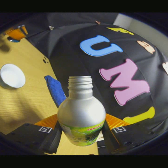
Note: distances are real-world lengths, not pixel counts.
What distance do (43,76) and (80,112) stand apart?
36.6cm

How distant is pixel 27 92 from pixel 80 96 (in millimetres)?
219

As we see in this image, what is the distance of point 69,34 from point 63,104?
62.4cm

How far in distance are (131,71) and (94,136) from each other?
0.54 m

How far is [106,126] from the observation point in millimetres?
87

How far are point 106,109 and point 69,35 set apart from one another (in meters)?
0.72

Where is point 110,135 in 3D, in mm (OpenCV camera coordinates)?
(33, 69, 65)

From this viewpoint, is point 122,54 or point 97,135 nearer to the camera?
point 97,135

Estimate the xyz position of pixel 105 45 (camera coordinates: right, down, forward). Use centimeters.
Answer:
(17.1, -34.8, 50.9)

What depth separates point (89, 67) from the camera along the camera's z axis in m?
0.54

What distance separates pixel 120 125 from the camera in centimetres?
7.9

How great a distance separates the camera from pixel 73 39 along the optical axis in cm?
50.3

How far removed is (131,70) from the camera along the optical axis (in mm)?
464

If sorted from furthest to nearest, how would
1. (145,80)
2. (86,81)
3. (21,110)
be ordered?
(145,80) → (21,110) → (86,81)

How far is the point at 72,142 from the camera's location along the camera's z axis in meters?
0.10

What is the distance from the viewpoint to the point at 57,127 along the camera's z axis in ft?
0.27

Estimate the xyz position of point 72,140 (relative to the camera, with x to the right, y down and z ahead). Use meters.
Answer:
(-0.018, 0.110, 0.092)

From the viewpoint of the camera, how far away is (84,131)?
0.08 meters

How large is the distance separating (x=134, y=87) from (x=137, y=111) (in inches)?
8.68

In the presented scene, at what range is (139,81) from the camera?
1.470 feet

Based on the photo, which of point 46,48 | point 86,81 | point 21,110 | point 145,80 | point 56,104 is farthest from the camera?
point 46,48

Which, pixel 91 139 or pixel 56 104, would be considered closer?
pixel 91 139

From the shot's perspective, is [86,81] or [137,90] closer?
[86,81]
